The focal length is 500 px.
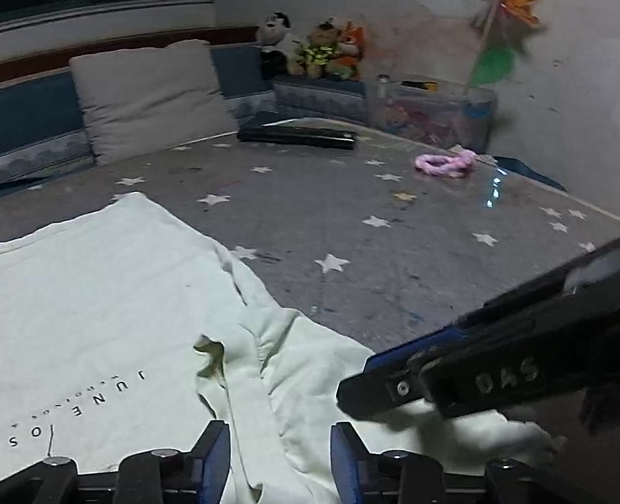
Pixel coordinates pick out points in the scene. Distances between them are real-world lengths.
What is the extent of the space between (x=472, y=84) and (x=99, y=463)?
1.641 meters

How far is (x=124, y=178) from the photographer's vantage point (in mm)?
533

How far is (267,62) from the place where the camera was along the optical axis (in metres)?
2.150

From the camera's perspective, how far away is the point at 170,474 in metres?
0.096

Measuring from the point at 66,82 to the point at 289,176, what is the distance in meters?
1.537

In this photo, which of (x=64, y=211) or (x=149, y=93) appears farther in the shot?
(x=149, y=93)

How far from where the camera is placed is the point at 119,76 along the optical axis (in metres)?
1.684

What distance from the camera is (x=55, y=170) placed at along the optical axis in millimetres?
1654

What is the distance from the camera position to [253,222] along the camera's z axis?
42.2cm

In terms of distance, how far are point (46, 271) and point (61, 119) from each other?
161.0cm

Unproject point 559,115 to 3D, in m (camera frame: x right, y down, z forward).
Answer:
(0.807, -0.463, 1.413)

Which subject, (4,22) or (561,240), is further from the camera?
(4,22)

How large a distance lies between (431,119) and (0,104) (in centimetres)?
152.4

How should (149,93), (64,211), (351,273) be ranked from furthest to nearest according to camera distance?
(149,93) → (64,211) → (351,273)

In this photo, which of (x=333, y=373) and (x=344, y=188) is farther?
(x=344, y=188)

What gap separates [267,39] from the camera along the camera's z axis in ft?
7.369

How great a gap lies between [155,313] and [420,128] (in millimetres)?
1461

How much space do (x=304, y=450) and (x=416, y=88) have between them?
160.8 cm

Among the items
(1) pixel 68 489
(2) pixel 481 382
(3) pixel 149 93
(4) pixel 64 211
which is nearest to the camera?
(1) pixel 68 489

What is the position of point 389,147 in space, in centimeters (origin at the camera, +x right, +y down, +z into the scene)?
(10.8, -14.3, 65.3)

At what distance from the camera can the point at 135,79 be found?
171.7 cm

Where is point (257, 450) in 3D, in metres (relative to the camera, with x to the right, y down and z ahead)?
(-0.020, 0.077, 0.181)

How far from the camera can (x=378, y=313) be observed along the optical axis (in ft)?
0.992
